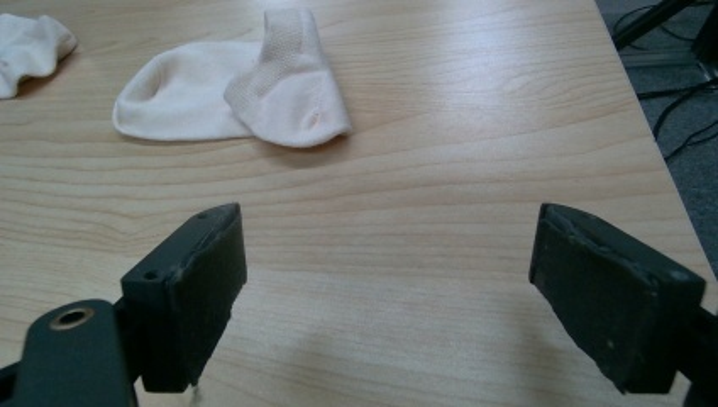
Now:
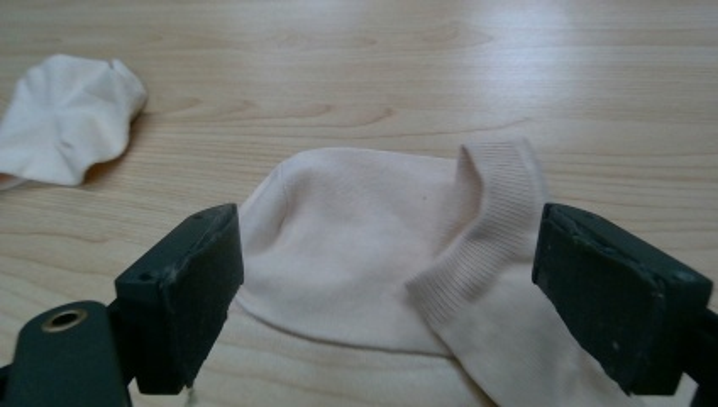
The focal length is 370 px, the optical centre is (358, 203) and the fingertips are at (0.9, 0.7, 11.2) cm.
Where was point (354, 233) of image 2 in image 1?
[207, 89]
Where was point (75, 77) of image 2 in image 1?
[16, 27]
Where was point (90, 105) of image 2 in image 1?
[27, 45]
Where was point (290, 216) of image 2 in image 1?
[163, 83]
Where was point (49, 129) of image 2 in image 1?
out of view
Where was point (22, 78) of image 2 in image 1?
out of view
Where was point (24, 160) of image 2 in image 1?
out of view
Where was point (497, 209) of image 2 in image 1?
[277, 39]
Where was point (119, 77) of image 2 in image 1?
[51, 24]
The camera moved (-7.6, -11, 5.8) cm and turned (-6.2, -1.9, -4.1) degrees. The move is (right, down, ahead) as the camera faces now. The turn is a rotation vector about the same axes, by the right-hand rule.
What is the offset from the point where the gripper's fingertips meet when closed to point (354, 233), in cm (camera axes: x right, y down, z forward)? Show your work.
Match in image 1: (207, 89)
Lens distortion: small
Without the rotation = (207, 89) rotated by (6.2, 1.9, 4.1) degrees = (225, 35)
Shift in y = 35 - 233 = -198 px
Pixels from centre = 35 - 203 = -168 px
Depth = (focal length * move down - pixels from centre * move ahead) / shift = (370 * (-11) - (-168) * 5.8) / (-198) = (-4070 - (-974.4)) / (-198) = -3095.6 / (-198) = 15.6 cm
Right of the camera = (x - centre x) * depth / focal length = (354 - 358) * 15.6 / 370 = -0.2 cm
Down from the camera = (y - centre y) * depth / focal length = (233 - 203) * 15.6 / 370 = 1.3 cm
From the fingertips = (right, down, depth) - fingertips = (-0.2, 1.3, 15.6) - (0.9, 0.7, 11.2) = (-1.1, 0.6, 4.4) cm
Is that point where the fingertips would close? no
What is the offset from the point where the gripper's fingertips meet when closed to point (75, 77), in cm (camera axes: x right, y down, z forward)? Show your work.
Match in image 1: (16, 27)
Lens distortion: small
Without the rotation = (16, 27) rotated by (6.2, 1.9, 4.1) degrees = (33, -44)
Shift in y = -44 - 77 = -121 px
Pixels from centre = -44 - 203 = -247 px
Depth = (focal length * move down - pixels from centre * move ahead) / shift = (370 * (-11) - (-247) * 5.8) / (-121) = (-4070 - (-1432.6)) / (-121) = -2637.4 / (-121) = 21.8 cm
Right of the camera ~ -16.9 cm
Down from the camera ~ -7.5 cm
From the fingertips = (right, down, depth) - fingertips = (-16.9, -7.5, 21.8) - (0.9, 0.7, 11.2) = (-17.8, -8.2, 10.6) cm
Is that point where the fingertips would close? no
